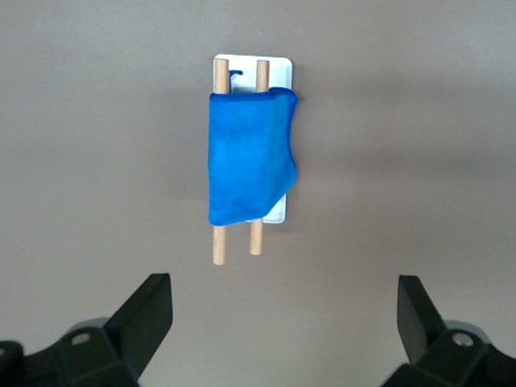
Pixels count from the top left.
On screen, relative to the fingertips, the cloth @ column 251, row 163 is higher.
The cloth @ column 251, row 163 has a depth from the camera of 0.439 metres.
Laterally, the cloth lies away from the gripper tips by 0.055 metres to the left.
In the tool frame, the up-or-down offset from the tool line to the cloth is 0.026 metres up.
